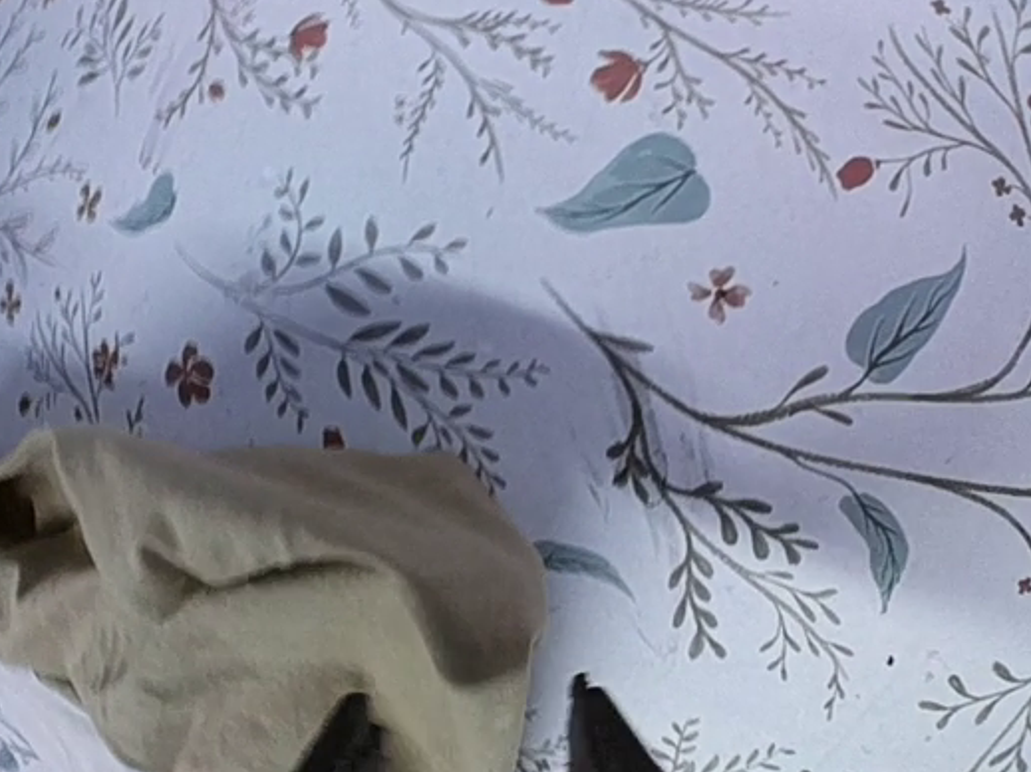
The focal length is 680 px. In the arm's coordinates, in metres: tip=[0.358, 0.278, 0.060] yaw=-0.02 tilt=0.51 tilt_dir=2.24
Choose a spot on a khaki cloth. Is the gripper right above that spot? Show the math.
Khaki cloth: pixel (426, 596)
Where the gripper would land: (506, 672)
Error right in the picture: about -0.010 m
Error up in the picture: about 0.016 m
Picture right, in the arm's axes = (cos(yaw), sin(yaw)) = (cos(-0.02), sin(-0.02)) = (1.000, -0.020)
Picture up, in the arm's axes = (-sin(yaw), cos(yaw)) = (0.020, 1.000)
Move = error right * picture right + error up * picture up = -0.010 * (1.000, -0.020) + 0.016 * (0.020, 1.000) = (-0.010, 0.016) m
New position = tip + move = (0.358, 0.278) + (-0.010, 0.016) = (0.348, 0.294) m
Distance to move = sqrt((-0.010)^2 + 0.016^2) = 0.019 m
Lined up (within 0.02 m)? 0.019 < 0.02, so yes
